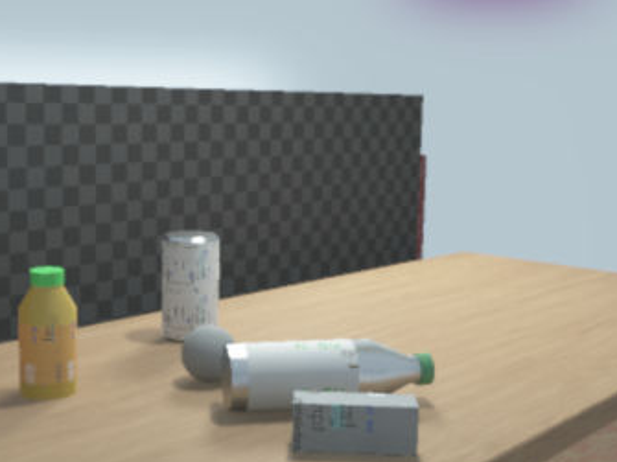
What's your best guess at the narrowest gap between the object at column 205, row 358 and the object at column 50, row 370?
10 cm.
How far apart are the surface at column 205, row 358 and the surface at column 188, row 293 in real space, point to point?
17 cm.
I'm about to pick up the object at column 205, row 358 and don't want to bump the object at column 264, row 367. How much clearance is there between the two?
3 cm.
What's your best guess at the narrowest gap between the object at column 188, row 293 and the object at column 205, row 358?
12 cm.
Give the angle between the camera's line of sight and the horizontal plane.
8 deg.
